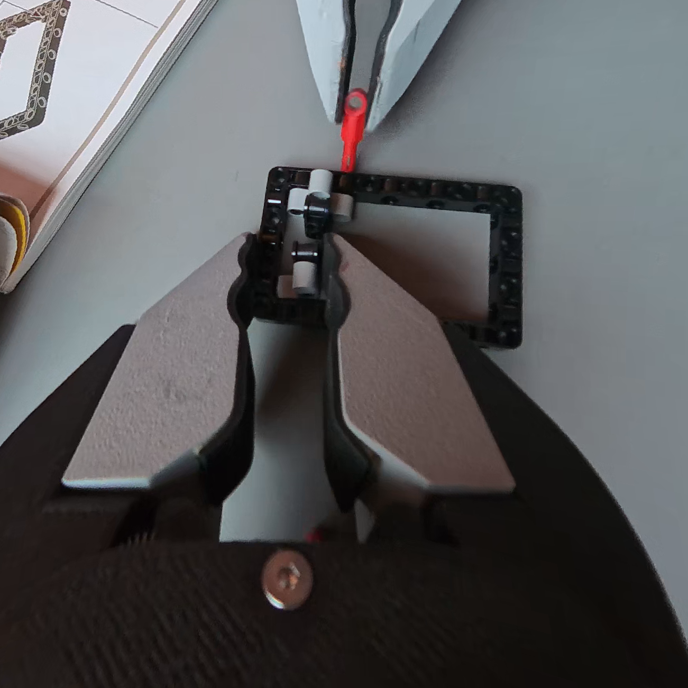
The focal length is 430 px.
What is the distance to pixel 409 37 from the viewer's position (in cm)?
11.1

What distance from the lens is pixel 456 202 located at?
0.490ft

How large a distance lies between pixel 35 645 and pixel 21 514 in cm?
1.9

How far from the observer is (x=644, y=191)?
159 millimetres

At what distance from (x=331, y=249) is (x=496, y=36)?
0.397ft

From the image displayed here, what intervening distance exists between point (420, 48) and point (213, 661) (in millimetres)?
141

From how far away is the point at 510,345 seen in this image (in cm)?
14.5

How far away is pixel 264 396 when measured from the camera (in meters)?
0.144

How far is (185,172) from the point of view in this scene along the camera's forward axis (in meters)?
0.149

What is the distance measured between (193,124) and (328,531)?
15.3cm

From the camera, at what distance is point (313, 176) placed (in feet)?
0.430

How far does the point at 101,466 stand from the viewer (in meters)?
0.065

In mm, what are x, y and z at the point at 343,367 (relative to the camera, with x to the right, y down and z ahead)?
(-1, 4, 86)

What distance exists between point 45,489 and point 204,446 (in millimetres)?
23

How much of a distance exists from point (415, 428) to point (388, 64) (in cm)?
10.2

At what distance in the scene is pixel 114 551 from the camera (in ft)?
0.175

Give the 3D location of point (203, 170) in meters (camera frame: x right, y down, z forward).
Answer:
(-0.054, -0.067, 0.150)

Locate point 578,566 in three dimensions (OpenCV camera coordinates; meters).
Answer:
(0.029, 0.027, 0.064)
